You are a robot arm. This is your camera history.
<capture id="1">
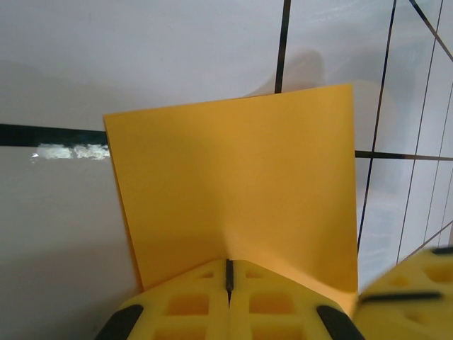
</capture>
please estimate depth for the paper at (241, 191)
9.3 centimetres

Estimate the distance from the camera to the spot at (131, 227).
7.0 centimetres

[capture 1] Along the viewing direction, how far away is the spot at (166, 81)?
7.1 centimetres

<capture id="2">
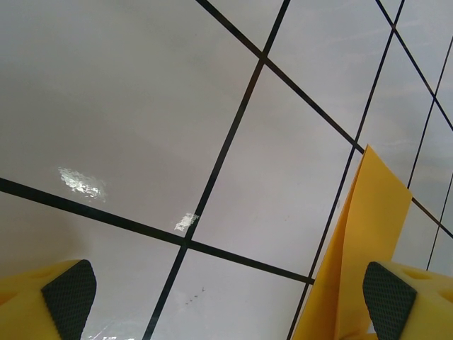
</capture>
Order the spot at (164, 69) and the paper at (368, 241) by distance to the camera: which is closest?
the spot at (164, 69)

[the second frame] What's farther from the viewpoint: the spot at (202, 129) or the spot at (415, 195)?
the spot at (415, 195)

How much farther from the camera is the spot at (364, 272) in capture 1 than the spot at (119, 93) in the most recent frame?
8.9 centimetres

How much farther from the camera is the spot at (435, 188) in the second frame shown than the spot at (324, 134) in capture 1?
18.8 centimetres

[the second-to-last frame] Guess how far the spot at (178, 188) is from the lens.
7.8 centimetres

